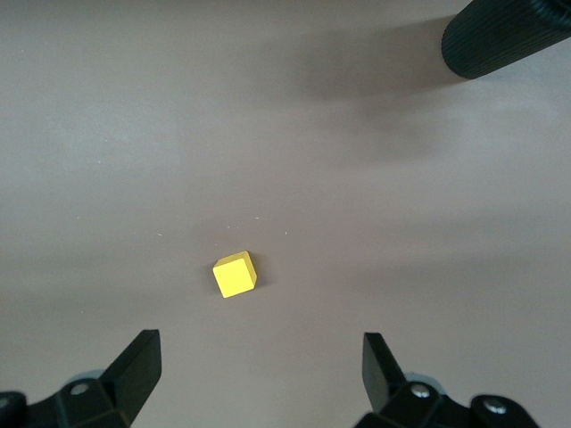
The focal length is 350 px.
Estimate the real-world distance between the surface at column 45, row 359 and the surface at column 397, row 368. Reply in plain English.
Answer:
The distance separating the surface at column 45, row 359 and the surface at column 397, row 368 is roughly 26.5 in.
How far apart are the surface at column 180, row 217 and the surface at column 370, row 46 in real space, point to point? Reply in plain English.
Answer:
The surface at column 370, row 46 lies at a distance from the surface at column 180, row 217 of about 15.3 in.
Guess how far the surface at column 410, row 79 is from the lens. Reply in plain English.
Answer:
The surface at column 410, row 79 sits 20.4 in from the camera.
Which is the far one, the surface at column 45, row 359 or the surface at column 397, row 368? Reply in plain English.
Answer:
As for the surface at column 45, row 359 and the surface at column 397, row 368, the farther away is the surface at column 45, row 359.
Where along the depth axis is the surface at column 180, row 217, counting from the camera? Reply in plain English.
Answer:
The camera sees the surface at column 180, row 217 at a depth of 21.5 in.
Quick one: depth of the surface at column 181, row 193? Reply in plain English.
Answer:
The distance from the camera to the surface at column 181, row 193 is 21.3 in.
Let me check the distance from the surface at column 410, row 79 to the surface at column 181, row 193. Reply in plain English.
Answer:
In the real scene, the surface at column 410, row 79 and the surface at column 181, row 193 are separated by 15.4 in, point to point.
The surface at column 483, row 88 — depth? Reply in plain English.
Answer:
From the viewpoint of this photo, the surface at column 483, row 88 is 20.5 in away.
